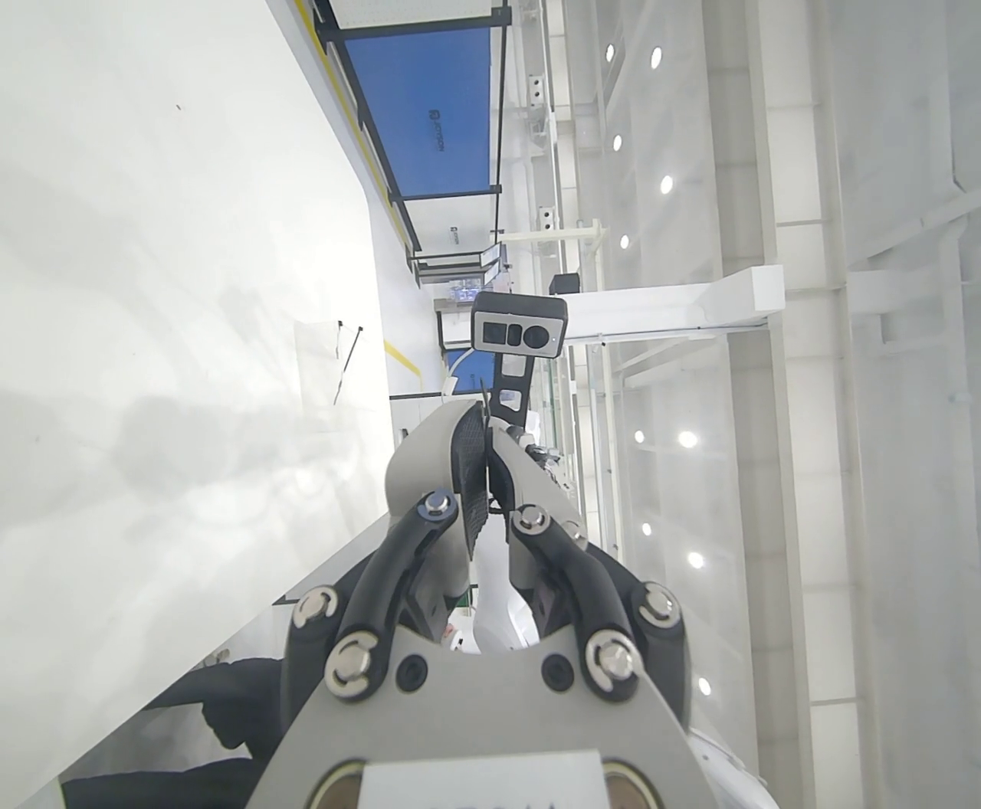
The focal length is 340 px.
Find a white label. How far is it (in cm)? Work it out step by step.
Pixel: (542, 779)
Edges: (362, 779), (603, 779)
Size in pixels = 603 - 362 = 241 px
Physical size ≈ 3.4 cm
Depth = focal length * physical size / size in pixels = 340 * 3.4 / 241 = 4.8 cm
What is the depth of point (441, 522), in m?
0.087
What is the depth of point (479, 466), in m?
0.119
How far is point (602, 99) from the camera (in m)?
4.181
